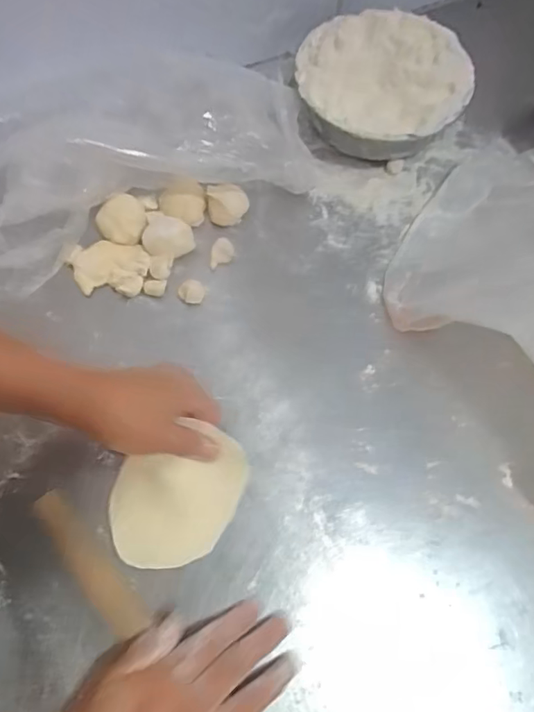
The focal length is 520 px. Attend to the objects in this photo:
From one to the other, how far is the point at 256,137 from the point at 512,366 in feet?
1.056

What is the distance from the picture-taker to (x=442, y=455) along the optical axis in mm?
447

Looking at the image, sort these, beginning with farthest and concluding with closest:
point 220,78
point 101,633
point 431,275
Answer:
point 220,78, point 431,275, point 101,633

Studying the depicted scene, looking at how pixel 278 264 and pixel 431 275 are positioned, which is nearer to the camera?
pixel 431 275

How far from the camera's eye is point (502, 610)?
15.67 inches

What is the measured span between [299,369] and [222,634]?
0.223 metres

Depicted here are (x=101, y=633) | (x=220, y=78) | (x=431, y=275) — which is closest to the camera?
(x=101, y=633)

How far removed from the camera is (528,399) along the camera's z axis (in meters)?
0.464

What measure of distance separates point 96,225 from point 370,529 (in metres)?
0.377

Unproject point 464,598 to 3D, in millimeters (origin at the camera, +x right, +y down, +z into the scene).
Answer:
(154, 188, 401)

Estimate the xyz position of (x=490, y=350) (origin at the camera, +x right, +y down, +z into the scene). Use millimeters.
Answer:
(205, -5, 476)

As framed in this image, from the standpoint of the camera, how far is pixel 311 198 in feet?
1.797

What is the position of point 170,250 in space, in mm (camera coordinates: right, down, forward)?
(-92, -100, 500)

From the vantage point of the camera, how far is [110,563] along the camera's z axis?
405mm

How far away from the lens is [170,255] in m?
0.500

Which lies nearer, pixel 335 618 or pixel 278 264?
pixel 335 618

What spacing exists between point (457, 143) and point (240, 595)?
0.519m

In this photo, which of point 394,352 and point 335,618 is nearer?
point 335,618

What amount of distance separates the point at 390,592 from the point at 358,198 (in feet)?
1.249

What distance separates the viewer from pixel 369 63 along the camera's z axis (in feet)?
1.748

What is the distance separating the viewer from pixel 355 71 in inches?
20.89

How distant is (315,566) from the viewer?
0.409m

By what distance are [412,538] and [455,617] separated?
0.064 metres
